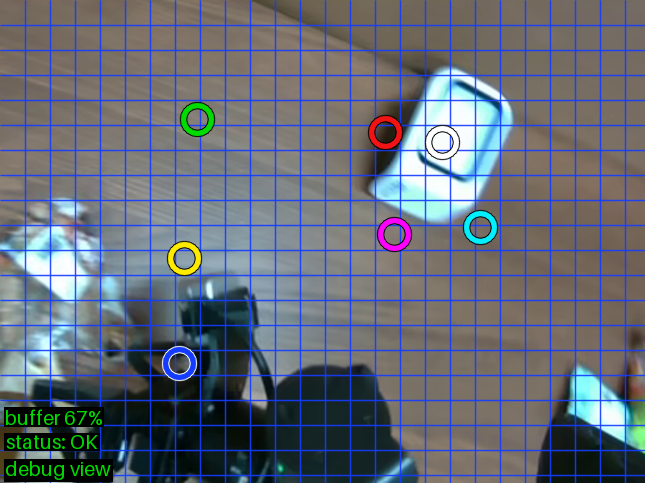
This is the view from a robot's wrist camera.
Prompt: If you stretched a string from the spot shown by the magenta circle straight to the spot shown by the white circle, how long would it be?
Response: 0.10 metres

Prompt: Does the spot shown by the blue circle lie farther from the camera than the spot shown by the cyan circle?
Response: nope

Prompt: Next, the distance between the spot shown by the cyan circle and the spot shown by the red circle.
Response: 0.15 metres

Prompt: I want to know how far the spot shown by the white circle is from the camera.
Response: 0.53 metres

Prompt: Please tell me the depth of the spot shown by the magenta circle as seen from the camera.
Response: 0.57 metres

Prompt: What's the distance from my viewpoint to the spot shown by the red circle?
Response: 0.59 metres

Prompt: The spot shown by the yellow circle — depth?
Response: 0.47 metres

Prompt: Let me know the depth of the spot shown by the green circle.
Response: 0.50 metres

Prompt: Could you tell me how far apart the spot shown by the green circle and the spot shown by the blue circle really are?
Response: 0.23 metres

